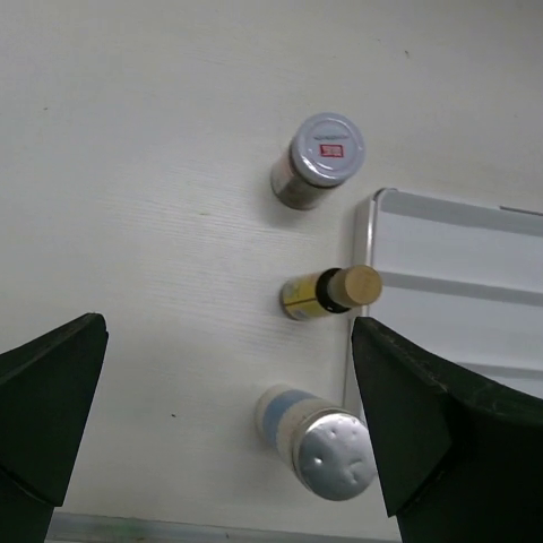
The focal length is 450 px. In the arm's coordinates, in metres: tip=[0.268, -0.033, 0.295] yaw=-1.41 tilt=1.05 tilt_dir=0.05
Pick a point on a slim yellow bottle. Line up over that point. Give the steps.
Slim yellow bottle: pixel (333, 291)
Going straight down, the gripper lands at: (181, 338)
Error right in the image: about 0.104 m
Error up in the image: about 0.034 m
Image right, in the arm's axes = (cos(yaw), sin(yaw)) = (cos(-1.41), sin(-1.41)) = (0.160, -0.987)
Image up, in the arm's axes = (-sin(yaw), cos(yaw)) = (0.987, 0.160)
Move = error right * image right + error up * image up = 0.104 * (0.160, -0.987) + 0.034 * (0.987, 0.160) = (0.050, -0.097) m
Goal = tip + move = (0.268, -0.033) + (0.050, -0.097) = (0.318, -0.130) m
Distance to move = sqrt(0.050^2 + (-0.097)^2) = 0.109 m
Lined up before moving (within 0.02 m)? 0.109 >= 0.02, so no
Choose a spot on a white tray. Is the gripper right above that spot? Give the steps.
White tray: pixel (496, 289)
Going straight down, the gripper lands at: (181, 338)
Error right in the image: about 0.338 m
Error up in the image: about 0.055 m
Image right, in the arm's axes = (cos(yaw), sin(yaw)) = (cos(-1.41), sin(-1.41)) = (0.160, -0.987)
Image up, in the arm's axes = (-sin(yaw), cos(yaw)) = (0.987, 0.160)
Move = error right * image right + error up * image up = 0.338 * (0.160, -0.987) + 0.055 * (0.987, 0.160) = (0.108, -0.325) m
Goal = tip + move = (0.268, -0.033) + (0.108, -0.325) = (0.376, -0.358) m
Distance to move = sqrt(0.108^2 + (-0.325)^2) = 0.342 m
Lined up (within 0.02 m)? 0.342 >= 0.02, so no
